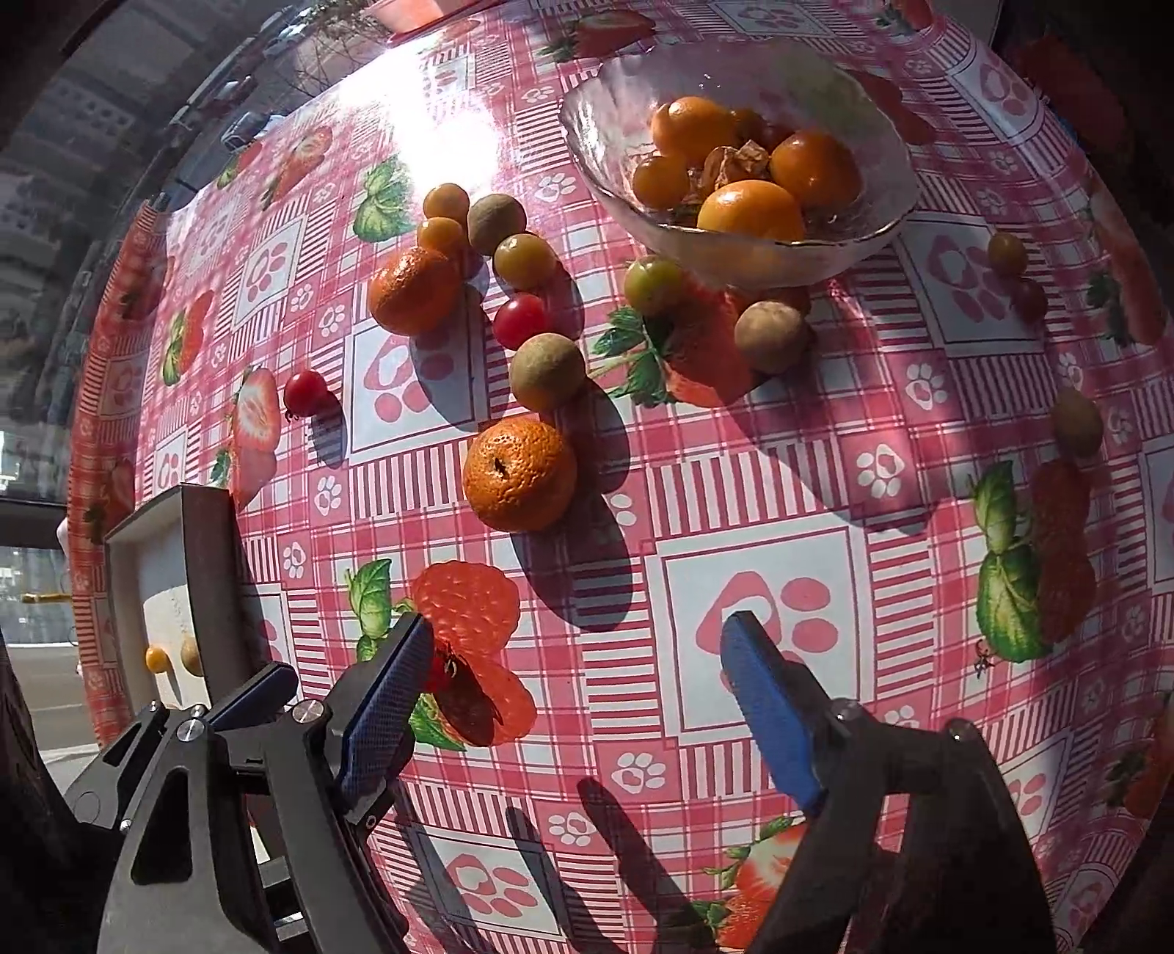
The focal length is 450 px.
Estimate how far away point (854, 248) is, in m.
0.097
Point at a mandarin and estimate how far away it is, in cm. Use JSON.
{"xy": [413, 293], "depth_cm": 15.1}
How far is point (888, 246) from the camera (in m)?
0.131
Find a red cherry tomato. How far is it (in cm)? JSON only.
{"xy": [519, 319], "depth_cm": 15.0}
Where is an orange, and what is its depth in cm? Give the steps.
Location: (519, 465)
Opposite edges: (462, 474), (576, 474)
Span in pixels = 576 - 462 = 114 px
Actual span ≈ 3.5 cm
Distance from the camera = focal length * actual span / span in pixels = 450 * 3.5 / 114 = 13.8 cm
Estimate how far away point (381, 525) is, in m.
0.178
